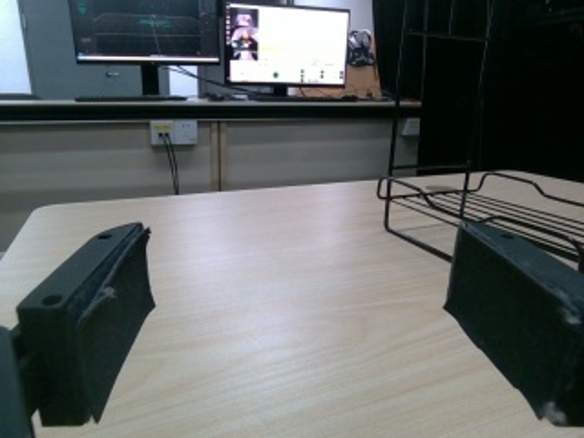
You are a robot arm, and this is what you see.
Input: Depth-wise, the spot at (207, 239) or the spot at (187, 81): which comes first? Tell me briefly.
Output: The spot at (207, 239).
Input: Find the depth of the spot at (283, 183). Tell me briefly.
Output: The depth is 1.56 m.
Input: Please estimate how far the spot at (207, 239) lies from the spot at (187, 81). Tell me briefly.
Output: They're about 2.00 m apart.
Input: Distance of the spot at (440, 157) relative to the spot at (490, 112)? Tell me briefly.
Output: Estimated: 0.23 m.
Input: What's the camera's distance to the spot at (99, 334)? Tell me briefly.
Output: That's 0.06 m.
